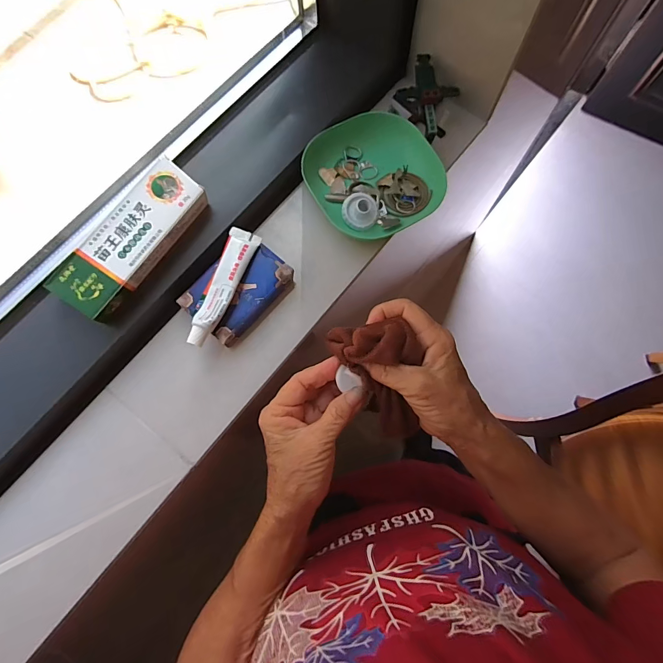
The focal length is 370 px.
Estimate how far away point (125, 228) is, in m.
0.300
